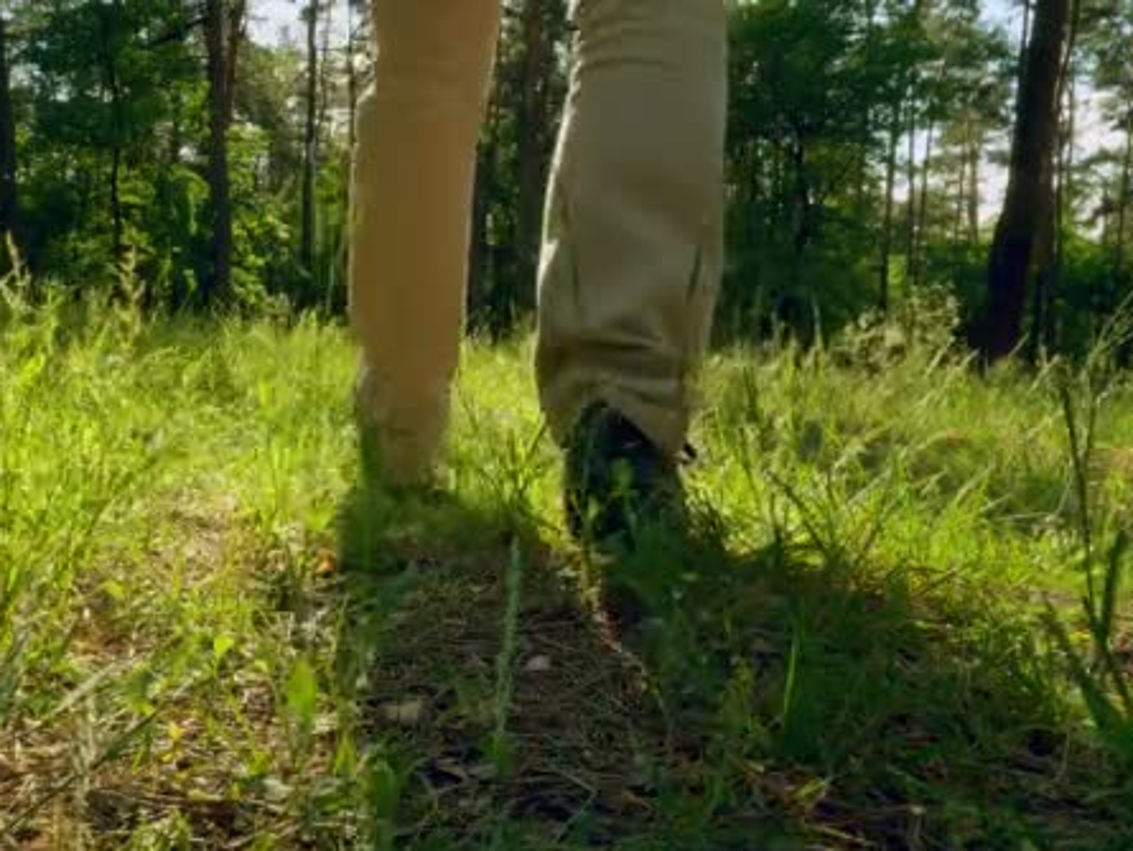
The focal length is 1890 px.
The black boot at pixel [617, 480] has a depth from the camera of 6 ft.
